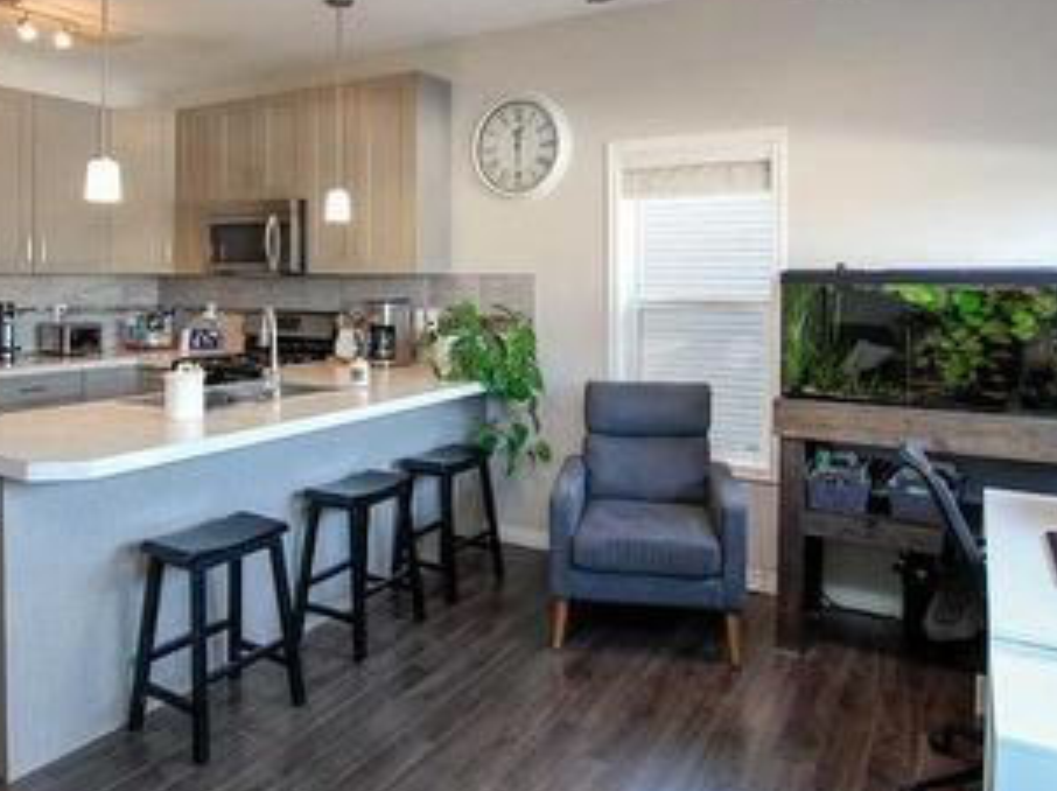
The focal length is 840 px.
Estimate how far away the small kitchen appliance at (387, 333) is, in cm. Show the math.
Edge pixels: (390, 300), (390, 366)
True size ≈ 35.5 cm
Apparent size = 366 - 300 = 66 px
Distance = focal length * true size / apparent size = 840 * 35.5 / 66 = 451.8 cm
